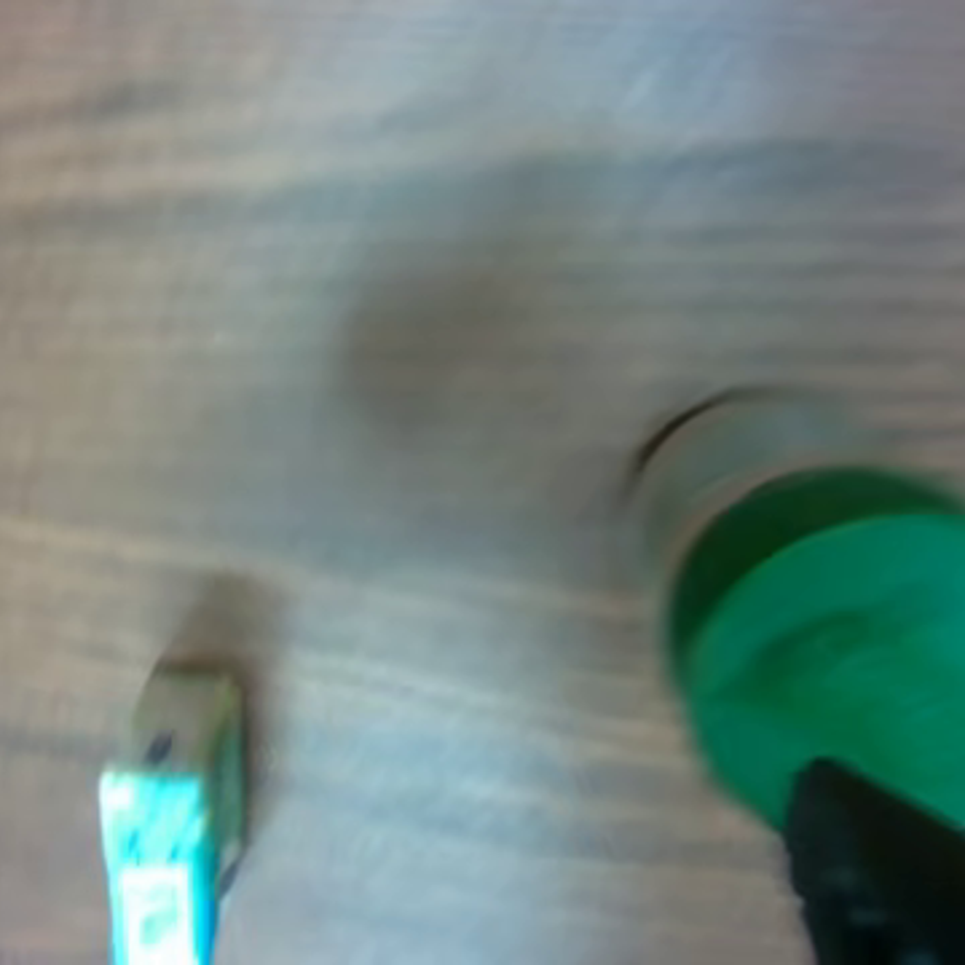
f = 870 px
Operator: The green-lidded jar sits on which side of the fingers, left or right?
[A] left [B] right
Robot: [B] right
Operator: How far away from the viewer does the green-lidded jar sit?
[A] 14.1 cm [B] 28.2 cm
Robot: [A] 14.1 cm
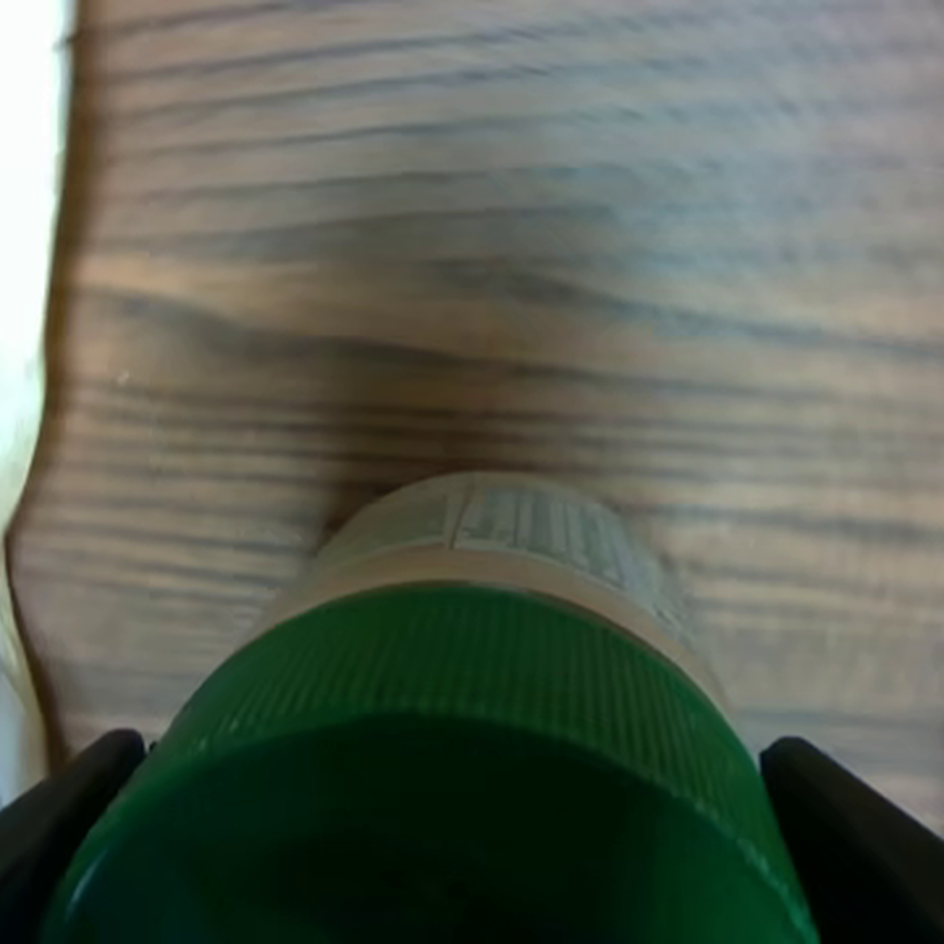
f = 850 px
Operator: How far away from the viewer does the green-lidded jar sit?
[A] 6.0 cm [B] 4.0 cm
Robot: [A] 6.0 cm
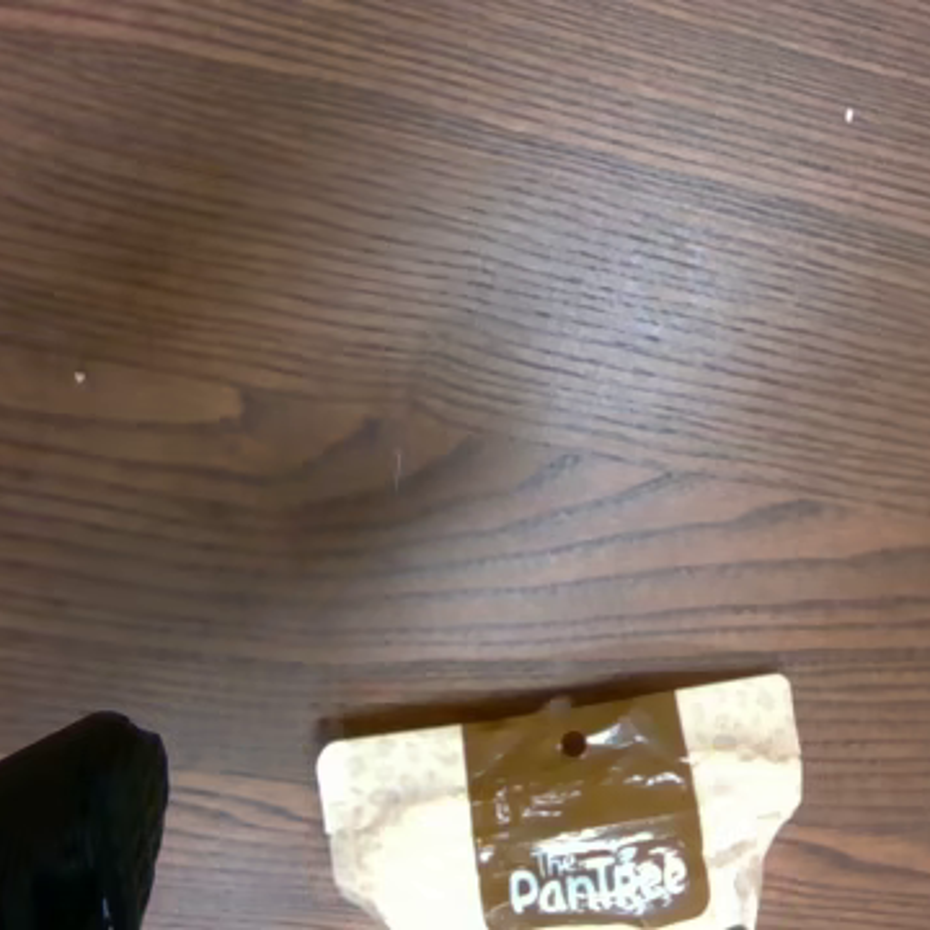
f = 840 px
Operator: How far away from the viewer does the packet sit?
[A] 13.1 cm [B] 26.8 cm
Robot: [B] 26.8 cm
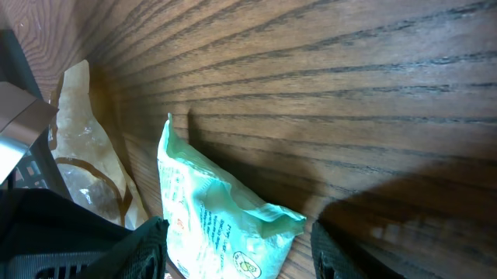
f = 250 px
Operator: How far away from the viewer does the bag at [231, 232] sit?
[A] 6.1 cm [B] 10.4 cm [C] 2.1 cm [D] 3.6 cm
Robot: [B] 10.4 cm
